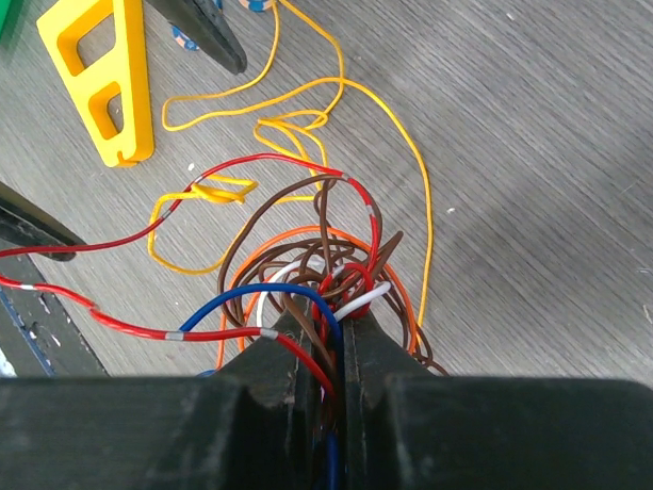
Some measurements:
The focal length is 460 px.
- est. distance the surface at (534,132) to the surface at (525,329): 9.2 cm.
- the surface at (525,354) distance to camera: 21.9 cm.
- the surface at (261,92) rearward offset from the surface at (483,407): 24.1 cm.
- 3D distance between the surface at (483,407) and the surface at (525,354): 20.9 cm.
- the surface at (215,256) camera depth: 30.7 cm.
- depth of the surface at (79,228): 37.3 cm.
- the surface at (534,132) distance from lens: 20.5 cm.
